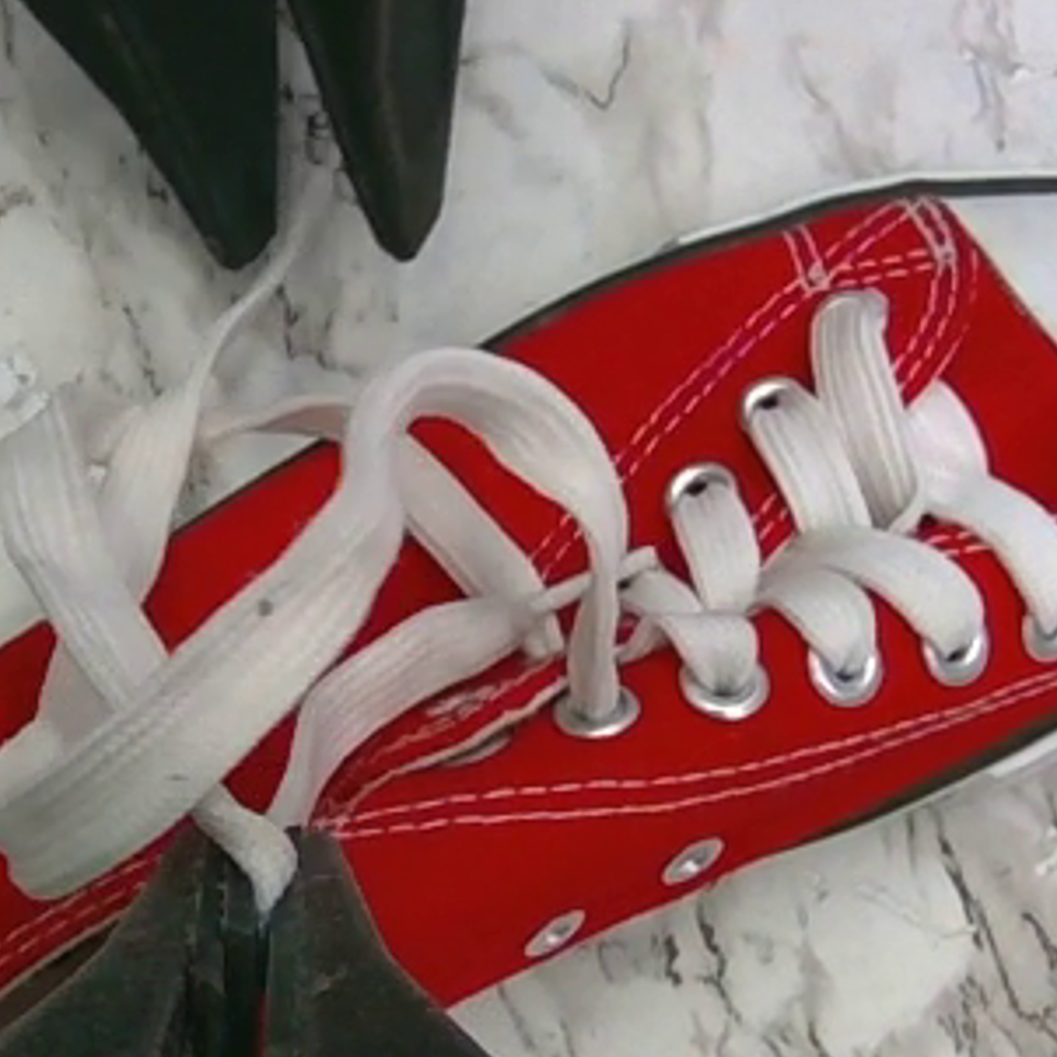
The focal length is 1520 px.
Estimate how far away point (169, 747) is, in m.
0.132
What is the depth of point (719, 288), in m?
0.212
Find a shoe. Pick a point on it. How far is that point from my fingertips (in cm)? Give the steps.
Where the fingertips would meet: pixel (270, 861), depth: about 14.9 cm
Shoe: pixel (866, 484), depth: about 19.2 cm
Ahead = object depth - fingertip depth = 19.2 - 14.9 = 4.3 cm
Right of the fingertips: about 7.4 cm
Down from the fingertips: about -4.2 cm
Total distance = sqrt(ahead^2 + right^2 + down^2) = sqrt(4.3^2 + 7.4^2 + (-4.2)^2) = 9.5 cm
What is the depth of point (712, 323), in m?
0.210
